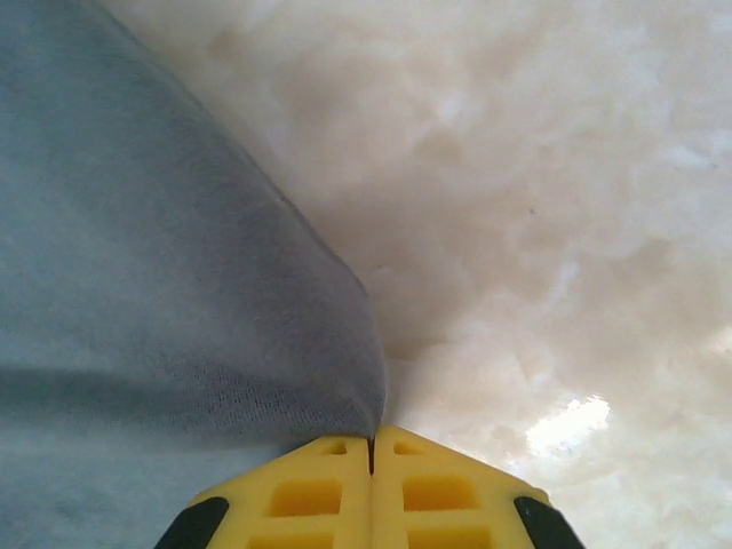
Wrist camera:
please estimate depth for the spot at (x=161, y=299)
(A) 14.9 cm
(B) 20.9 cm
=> A
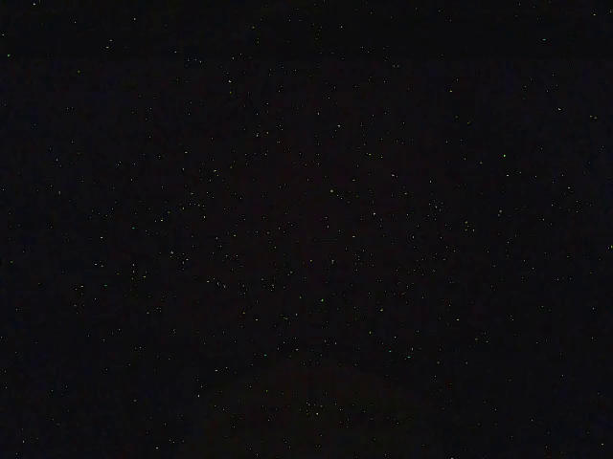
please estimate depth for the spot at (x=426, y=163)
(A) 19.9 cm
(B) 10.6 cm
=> B
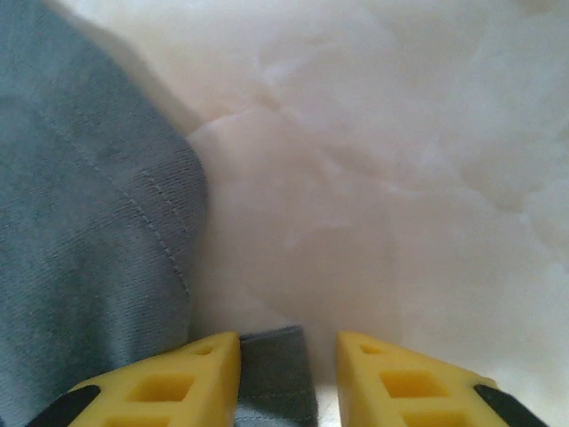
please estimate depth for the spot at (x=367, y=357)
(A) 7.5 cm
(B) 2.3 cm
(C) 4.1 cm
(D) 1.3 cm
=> A
